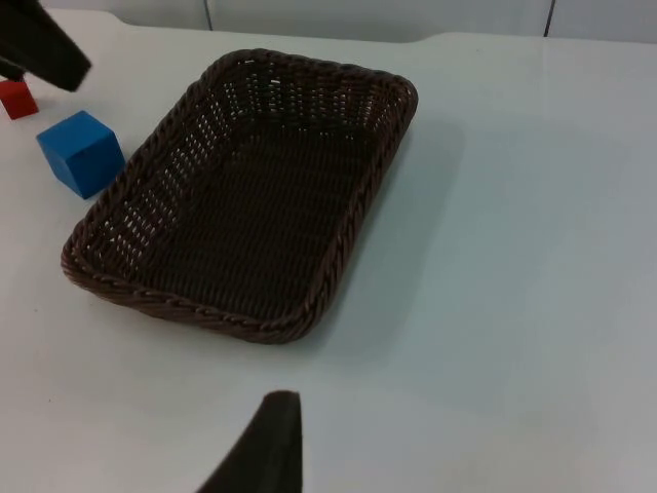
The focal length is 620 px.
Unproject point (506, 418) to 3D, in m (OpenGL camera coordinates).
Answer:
(0.116, -0.100, -0.408)

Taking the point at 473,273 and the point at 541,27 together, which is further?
the point at 541,27

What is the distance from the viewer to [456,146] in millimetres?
589

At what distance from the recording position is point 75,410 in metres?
0.43

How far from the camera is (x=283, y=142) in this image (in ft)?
1.94

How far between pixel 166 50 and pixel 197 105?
22.1 centimetres

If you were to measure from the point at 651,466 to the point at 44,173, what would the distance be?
1.794ft

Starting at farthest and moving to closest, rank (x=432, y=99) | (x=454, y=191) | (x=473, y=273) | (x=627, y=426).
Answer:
(x=432, y=99), (x=454, y=191), (x=473, y=273), (x=627, y=426)

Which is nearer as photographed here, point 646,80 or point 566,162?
point 566,162

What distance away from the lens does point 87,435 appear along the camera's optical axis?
0.41 meters

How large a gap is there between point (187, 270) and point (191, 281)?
1.3 cm

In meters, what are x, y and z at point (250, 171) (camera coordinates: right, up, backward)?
(-0.069, 0.085, -0.567)

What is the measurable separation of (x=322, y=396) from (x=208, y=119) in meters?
0.28

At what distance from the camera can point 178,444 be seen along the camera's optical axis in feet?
1.34

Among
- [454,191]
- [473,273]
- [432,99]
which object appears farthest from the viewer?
[432,99]

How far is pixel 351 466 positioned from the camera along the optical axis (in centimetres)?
39.2

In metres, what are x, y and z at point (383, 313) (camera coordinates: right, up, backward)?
(0.042, -0.037, -0.467)

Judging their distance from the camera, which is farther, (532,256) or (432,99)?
(432,99)

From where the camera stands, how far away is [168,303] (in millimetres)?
420

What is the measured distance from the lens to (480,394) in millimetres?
420

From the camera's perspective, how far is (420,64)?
2.231ft

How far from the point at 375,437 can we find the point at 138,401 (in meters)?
0.16

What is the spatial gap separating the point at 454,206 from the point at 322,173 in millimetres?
120
